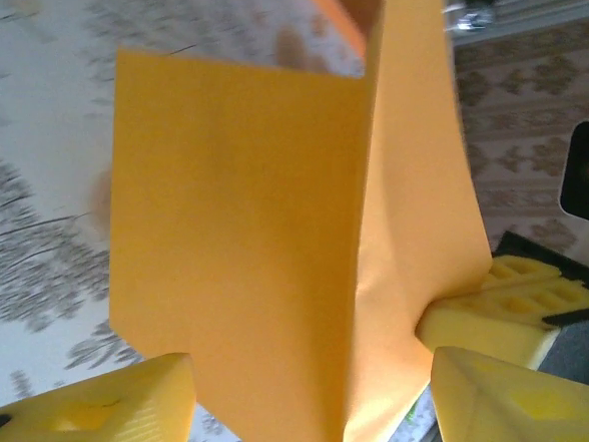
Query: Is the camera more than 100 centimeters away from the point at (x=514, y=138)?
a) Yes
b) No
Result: b)
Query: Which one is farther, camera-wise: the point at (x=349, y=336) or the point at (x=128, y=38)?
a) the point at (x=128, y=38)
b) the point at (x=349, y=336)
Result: a)
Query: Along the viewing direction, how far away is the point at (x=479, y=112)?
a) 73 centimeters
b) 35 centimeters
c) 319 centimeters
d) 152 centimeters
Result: a)
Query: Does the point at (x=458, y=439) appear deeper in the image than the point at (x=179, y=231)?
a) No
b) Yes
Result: a)
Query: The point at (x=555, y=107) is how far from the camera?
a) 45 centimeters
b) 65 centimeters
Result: b)
